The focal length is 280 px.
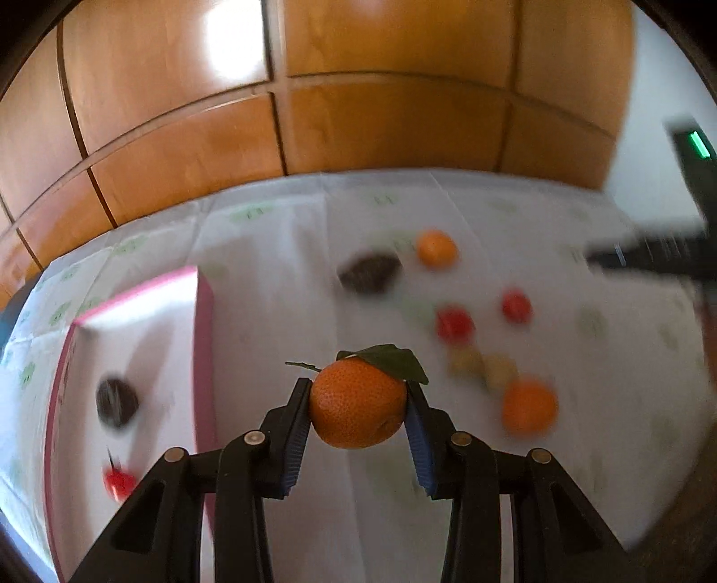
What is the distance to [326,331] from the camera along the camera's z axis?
0.675 feet

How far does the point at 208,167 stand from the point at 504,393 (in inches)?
19.14

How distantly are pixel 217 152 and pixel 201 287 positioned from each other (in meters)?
0.285

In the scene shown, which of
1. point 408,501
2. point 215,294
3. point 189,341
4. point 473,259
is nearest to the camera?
point 408,501

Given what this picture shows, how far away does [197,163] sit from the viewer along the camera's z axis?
341 mm

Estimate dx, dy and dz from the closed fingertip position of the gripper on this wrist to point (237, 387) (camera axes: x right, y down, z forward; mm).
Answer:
(-83, 17, 44)

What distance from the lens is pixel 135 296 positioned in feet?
0.647

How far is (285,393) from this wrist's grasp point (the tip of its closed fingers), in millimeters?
67

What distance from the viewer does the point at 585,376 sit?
0.172 m

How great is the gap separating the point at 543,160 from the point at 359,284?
0.515 m

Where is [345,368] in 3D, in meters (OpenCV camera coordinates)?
(-0.004, 0.021, 0.102)

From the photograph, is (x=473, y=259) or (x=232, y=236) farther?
(x=232, y=236)

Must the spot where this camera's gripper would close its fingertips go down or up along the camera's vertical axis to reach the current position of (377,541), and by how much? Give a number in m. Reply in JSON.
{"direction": "down", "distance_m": 0.092}

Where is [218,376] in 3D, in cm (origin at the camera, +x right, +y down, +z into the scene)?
(-10.1, 4.7, 17.9)

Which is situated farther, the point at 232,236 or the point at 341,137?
the point at 341,137

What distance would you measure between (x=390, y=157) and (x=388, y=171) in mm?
39

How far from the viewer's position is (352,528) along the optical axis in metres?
0.119

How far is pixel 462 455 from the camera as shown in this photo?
2.72 inches

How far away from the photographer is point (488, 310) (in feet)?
0.722

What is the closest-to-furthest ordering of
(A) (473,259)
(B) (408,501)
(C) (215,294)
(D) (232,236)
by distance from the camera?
(B) (408,501) → (C) (215,294) → (A) (473,259) → (D) (232,236)

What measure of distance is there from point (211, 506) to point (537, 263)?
36.0cm

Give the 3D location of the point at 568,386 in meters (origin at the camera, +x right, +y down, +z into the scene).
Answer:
(0.172, 0.060, 0.169)

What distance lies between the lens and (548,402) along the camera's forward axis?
13.3 cm

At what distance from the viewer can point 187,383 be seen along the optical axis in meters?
0.172

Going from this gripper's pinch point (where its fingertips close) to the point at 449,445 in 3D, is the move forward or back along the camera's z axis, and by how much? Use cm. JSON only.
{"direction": "back", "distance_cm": 5.6}

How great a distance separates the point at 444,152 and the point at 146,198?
0.532 meters

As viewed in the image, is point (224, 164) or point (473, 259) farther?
point (224, 164)
